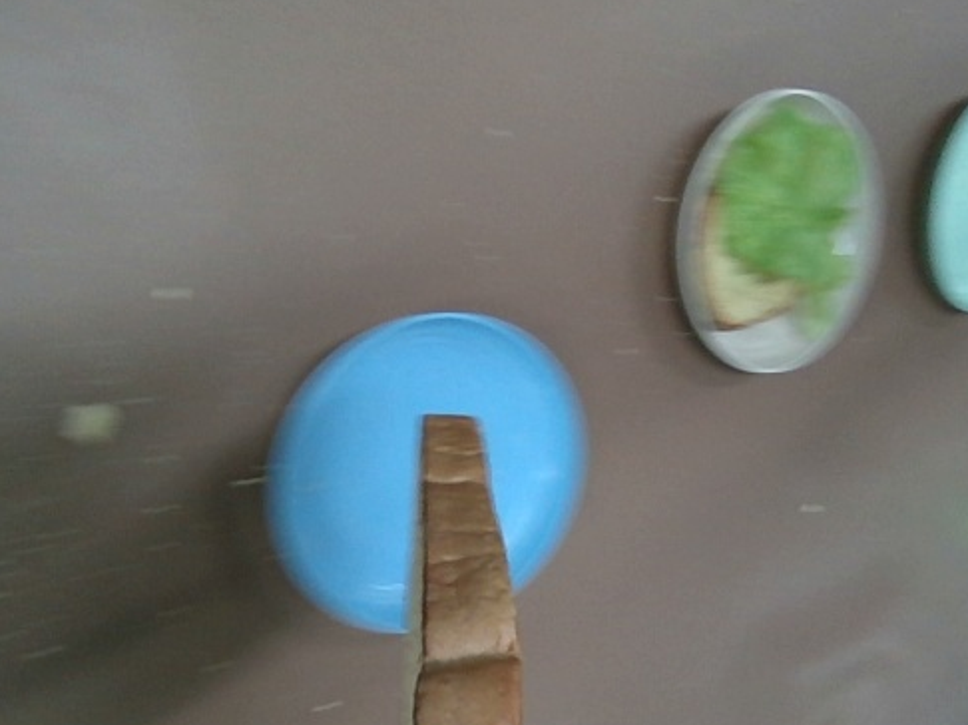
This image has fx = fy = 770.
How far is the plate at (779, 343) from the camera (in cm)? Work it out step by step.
Actual size ≈ 19.9 cm
Edges: (778, 90), (778, 371)
Size in the image = 371 − 90 = 281 px
Depth = focal length × actual size / size in the image = 770 × 19.9 / 281 = 54.5 cm
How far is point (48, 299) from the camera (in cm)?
36.1
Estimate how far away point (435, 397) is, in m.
0.47
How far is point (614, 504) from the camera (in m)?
0.58
